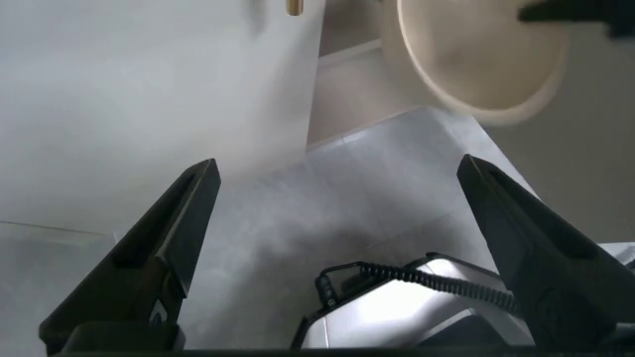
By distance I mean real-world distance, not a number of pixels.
[request] distance between point <582, 194> and point <19, 182>?
[reply] Around 81.8 cm, point to point.
[request] Tell me which of point <51, 217> and point <565, 148> sits nearer to the lens.
[reply] Point <51, 217> is nearer the lens.
[request] Of point <582, 194> and point <308, 32>, which one is farther from the camera?
[reply] Point <582, 194> is further.
[request] Which is further into the scene, point <241, 238> or point <496, 326>?
[reply] It's point <241, 238>.
[request] How far from the camera would you say point <19, 182> is?
[reply] Maybe 30.5 cm.
[request] If you stretched a string from point <308, 32> straight to point <241, 238>, how long would it be?
[reply] Somewhere around 53.9 cm.
